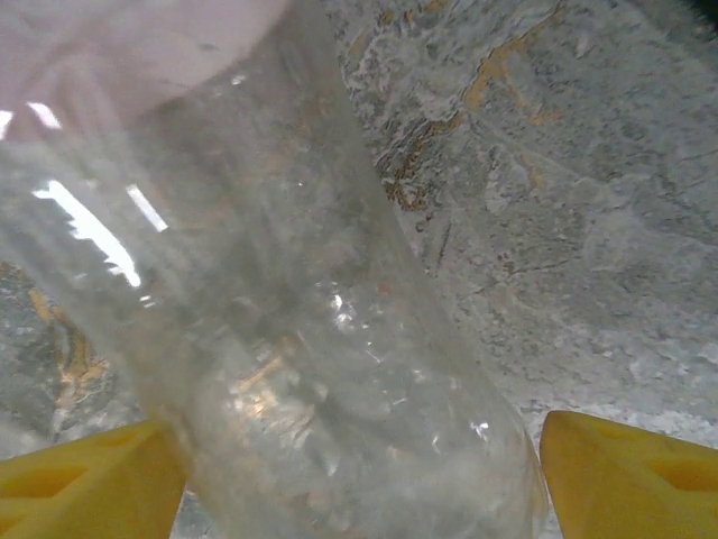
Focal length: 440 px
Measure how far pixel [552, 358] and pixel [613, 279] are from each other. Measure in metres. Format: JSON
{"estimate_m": 0.025}
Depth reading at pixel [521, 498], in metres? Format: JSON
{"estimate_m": 0.126}
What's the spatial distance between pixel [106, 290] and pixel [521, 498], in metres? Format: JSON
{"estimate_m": 0.129}
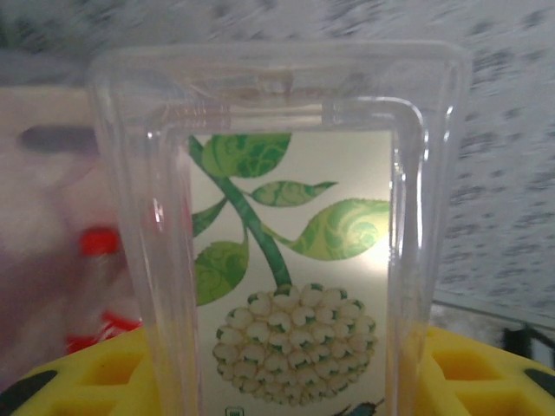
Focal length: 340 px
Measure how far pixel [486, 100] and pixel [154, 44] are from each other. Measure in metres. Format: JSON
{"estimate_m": 0.281}
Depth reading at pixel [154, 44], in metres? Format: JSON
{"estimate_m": 0.271}
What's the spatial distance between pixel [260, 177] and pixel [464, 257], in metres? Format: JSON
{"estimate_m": 0.559}
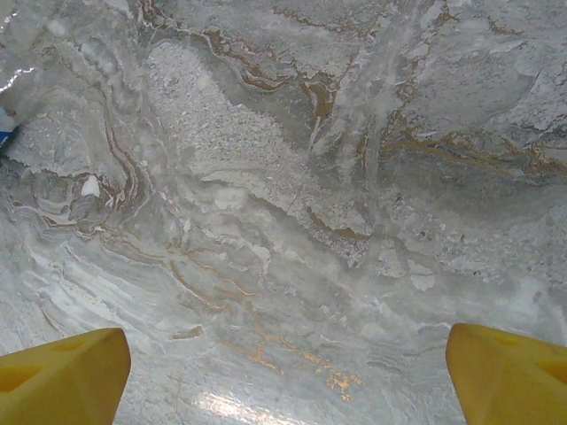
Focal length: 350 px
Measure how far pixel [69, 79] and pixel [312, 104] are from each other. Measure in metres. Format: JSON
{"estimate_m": 0.240}
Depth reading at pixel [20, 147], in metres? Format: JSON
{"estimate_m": 0.325}
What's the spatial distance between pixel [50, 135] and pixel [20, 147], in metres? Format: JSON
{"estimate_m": 0.042}
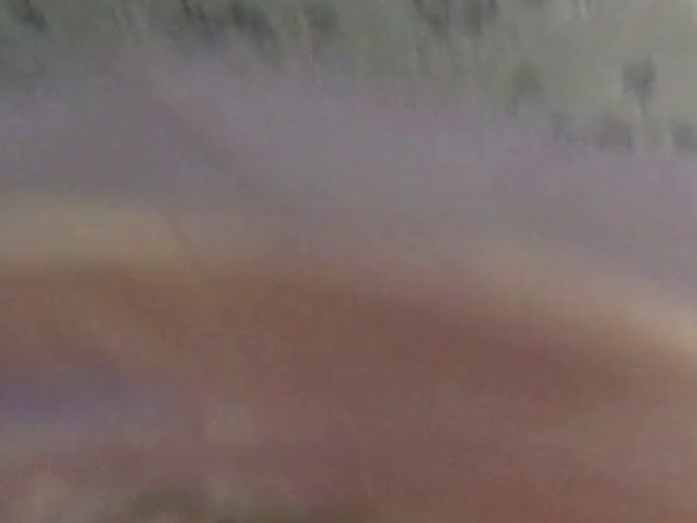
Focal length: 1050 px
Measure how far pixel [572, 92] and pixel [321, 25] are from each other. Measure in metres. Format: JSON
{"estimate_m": 0.076}
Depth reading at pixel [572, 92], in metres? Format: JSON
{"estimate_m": 0.304}
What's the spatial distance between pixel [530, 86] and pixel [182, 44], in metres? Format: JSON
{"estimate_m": 0.107}
